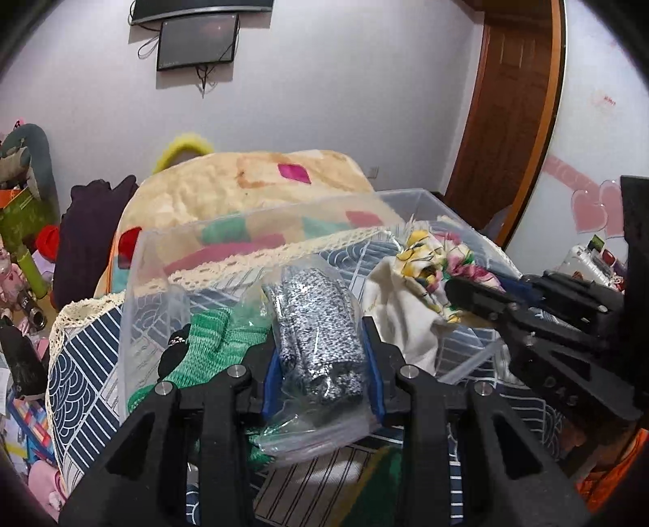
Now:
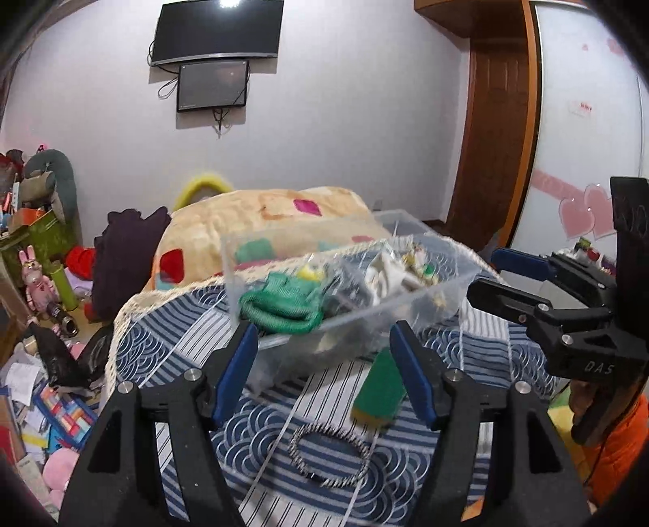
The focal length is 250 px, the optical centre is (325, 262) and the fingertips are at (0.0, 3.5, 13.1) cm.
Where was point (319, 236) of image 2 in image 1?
[304, 211]
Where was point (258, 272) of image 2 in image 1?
[214, 271]
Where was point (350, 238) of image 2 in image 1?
[343, 212]
